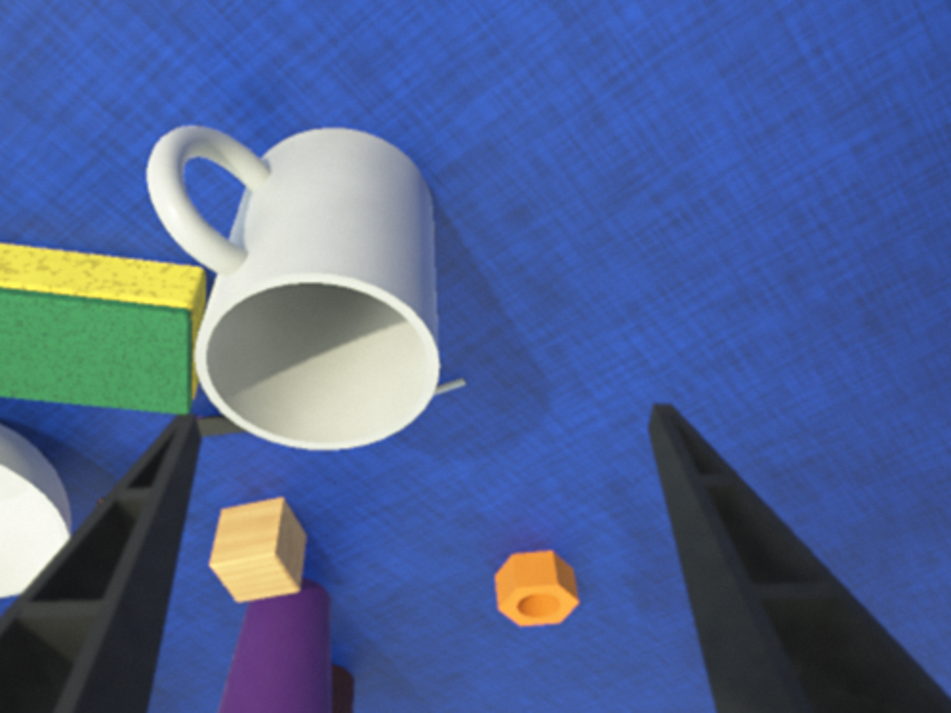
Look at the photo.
Is the tool tip left of the sponge at pixel (82, 328)? (Y/N)
N.
Lateral offset direction of the cube at pixel (260, 550) relative to the TCP: left or right? Tell me briefly.
That's left.
Point (342, 147), relative to the gripper: left side or right side? Tell me briefly.
Left for point (342, 147).
